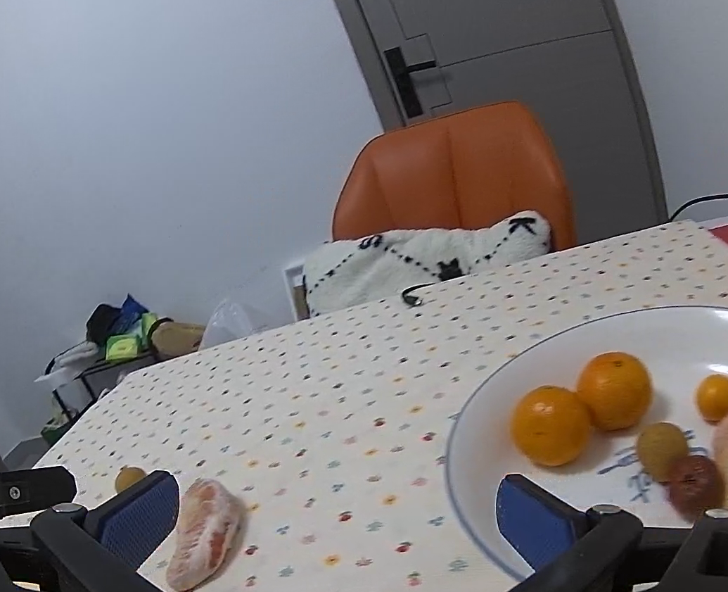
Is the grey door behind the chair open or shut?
Shut
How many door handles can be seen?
One
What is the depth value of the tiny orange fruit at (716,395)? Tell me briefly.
It's roughly 21.0 cm from the lens.
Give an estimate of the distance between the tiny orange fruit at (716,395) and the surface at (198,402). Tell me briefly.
Around 42.8 cm, point to point.
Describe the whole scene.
A table with a patterned cloth holds a white plate of assorted fruit, with a peeled fruit segment and a small round fruit lying directly on the cloth. An orange chair with a fluffy black-and-white item on it stands behind the table, in front of a grey door. Assorted items are piled up by the pale wall on the left, and dark gripper parts show at the bottom.
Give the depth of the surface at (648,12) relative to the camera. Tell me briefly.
Depth: 118.4 cm.
